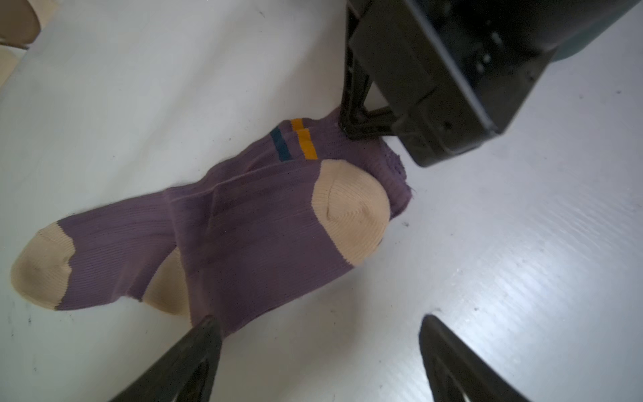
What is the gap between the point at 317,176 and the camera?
150 millimetres

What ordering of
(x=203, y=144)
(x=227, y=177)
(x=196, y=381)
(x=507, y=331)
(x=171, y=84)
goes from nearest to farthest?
(x=196, y=381) < (x=507, y=331) < (x=227, y=177) < (x=203, y=144) < (x=171, y=84)

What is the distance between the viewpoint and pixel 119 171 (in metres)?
0.214

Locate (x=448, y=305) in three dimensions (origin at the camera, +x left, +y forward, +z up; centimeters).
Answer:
(-7.7, 13.4, -5.9)

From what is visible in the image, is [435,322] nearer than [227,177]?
Yes

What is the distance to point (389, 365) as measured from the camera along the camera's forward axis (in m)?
0.136

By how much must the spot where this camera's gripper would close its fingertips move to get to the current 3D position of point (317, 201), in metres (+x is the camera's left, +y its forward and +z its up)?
(0.001, 0.053, 0.050)

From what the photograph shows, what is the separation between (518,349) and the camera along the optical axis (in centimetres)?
12.4

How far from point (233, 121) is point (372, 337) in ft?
0.611

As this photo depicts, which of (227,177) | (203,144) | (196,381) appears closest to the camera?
(196,381)

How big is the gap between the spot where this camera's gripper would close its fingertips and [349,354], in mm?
65

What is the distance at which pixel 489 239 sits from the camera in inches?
5.30

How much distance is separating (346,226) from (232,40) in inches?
7.60

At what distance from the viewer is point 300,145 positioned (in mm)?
161

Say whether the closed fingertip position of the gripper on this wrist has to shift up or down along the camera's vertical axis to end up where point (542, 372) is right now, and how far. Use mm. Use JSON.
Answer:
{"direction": "down", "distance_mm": 35}

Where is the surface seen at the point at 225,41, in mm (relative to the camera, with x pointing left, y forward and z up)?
(89, 208, 138)

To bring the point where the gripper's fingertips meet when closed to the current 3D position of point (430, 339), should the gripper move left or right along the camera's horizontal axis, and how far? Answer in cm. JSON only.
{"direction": "right", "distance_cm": 4.3}

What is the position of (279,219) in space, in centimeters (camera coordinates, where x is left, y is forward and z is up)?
(2.8, 15.2, -1.2)

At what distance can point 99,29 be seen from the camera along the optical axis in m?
0.257

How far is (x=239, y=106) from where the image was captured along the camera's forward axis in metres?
0.192

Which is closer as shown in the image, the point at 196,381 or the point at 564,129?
the point at 196,381

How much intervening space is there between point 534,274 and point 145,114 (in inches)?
12.93

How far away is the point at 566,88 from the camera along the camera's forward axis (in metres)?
0.137

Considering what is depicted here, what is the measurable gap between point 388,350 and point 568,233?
12.1 cm

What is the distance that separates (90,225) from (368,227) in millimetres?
255

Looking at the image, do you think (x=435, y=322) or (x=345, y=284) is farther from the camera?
(x=345, y=284)

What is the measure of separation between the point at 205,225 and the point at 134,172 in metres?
0.110
